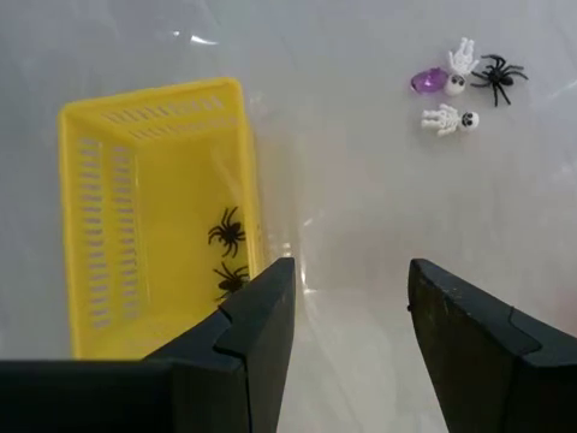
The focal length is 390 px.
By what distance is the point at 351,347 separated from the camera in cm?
25.2

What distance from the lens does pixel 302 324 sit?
0.854 feet

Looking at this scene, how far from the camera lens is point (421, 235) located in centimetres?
24.5

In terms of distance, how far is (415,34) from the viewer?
0.825 feet

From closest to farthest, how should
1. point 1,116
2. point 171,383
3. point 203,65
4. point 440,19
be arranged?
point 171,383 < point 440,19 < point 203,65 < point 1,116

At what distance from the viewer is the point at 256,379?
0.065 m

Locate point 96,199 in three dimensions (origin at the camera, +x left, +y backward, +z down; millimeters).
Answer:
(119, -256, -11)

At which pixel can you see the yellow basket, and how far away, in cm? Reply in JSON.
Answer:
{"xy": [154, 217], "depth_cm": 28.5}

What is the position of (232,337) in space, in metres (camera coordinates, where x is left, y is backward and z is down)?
(0.009, -0.065, 0.020)

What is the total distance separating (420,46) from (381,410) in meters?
0.239

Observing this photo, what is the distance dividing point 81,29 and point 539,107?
0.331 metres

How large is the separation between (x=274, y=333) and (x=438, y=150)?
206 millimetres

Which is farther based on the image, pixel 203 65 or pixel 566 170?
pixel 203 65

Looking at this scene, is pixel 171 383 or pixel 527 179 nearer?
pixel 171 383

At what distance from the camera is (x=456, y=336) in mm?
76

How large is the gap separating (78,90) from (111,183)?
9.1cm

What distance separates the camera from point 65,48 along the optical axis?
0.311 metres

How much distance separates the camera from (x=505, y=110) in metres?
0.236
